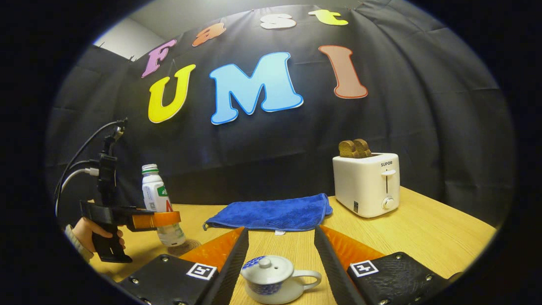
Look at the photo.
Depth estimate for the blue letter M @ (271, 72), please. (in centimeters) 55.8 centimeters
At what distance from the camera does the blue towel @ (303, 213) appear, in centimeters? 37.1 centimeters
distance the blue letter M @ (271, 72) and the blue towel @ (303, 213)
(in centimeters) 59.9 centimeters
